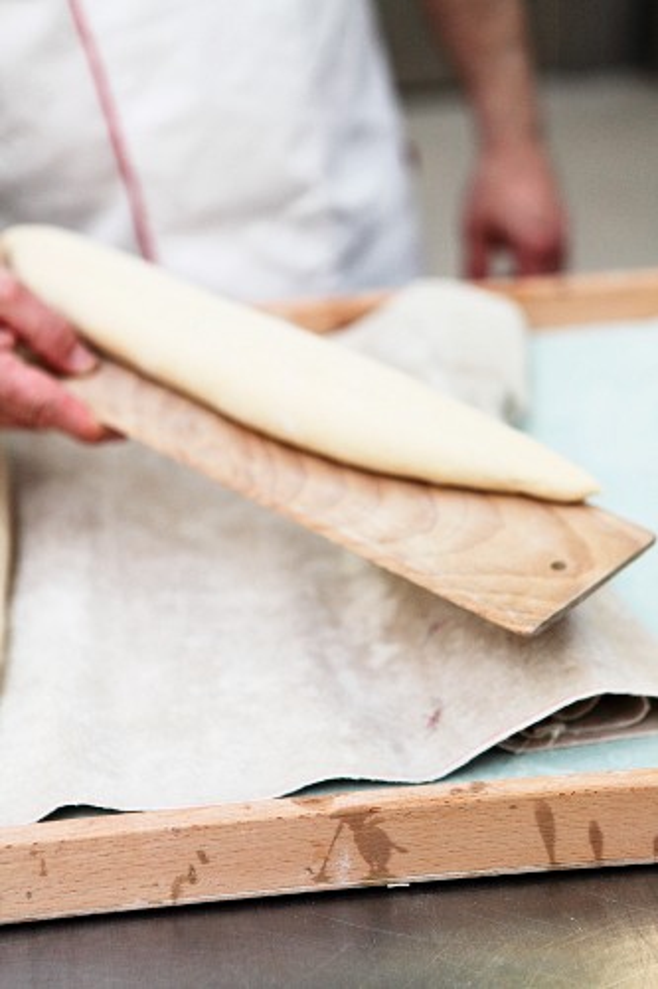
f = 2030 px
Seen from the camera, the wooden peel lies at a depth of 4.3 feet.
